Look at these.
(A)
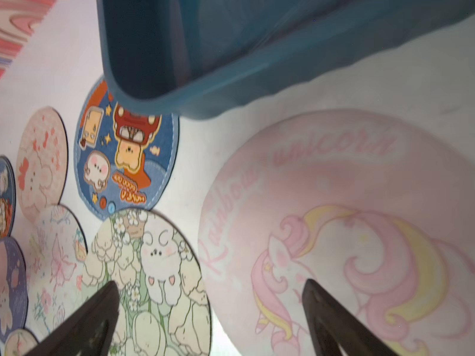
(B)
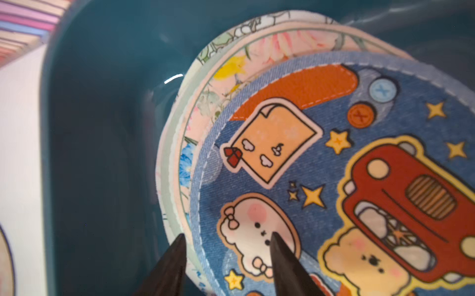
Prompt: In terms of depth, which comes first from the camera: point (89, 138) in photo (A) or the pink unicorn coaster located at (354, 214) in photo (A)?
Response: the pink unicorn coaster located at (354, 214) in photo (A)

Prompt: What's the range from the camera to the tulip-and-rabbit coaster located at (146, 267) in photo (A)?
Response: approx. 195 mm

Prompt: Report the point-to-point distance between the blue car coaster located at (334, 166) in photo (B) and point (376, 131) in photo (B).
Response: approx. 27 mm

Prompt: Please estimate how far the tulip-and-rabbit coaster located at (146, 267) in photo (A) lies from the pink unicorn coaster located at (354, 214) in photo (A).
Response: approx. 187 mm

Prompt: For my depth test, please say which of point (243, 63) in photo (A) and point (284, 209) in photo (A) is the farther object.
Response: point (284, 209) in photo (A)

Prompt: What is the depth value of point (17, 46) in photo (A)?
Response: approx. 368 mm

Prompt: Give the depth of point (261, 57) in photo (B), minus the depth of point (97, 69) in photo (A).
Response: -146 mm

